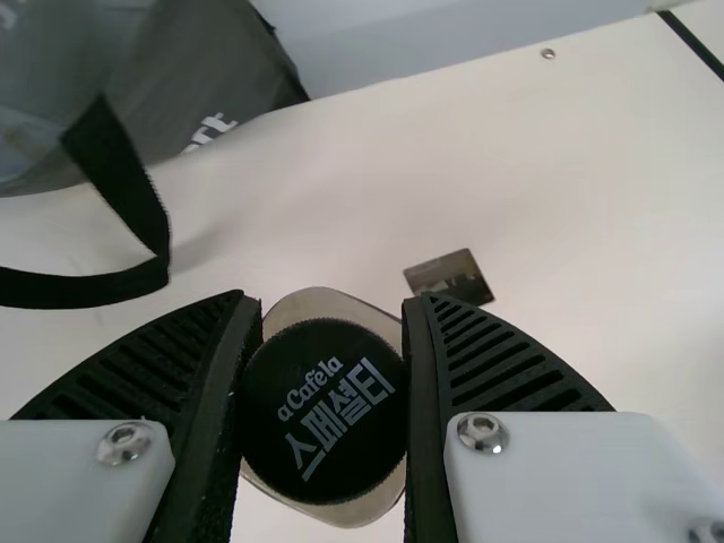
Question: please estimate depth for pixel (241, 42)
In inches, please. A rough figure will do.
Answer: 12 inches

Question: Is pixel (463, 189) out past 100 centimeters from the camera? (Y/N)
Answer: N

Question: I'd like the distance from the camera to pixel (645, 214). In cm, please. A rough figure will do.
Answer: 40 centimeters

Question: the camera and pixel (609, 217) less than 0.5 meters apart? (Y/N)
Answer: Y

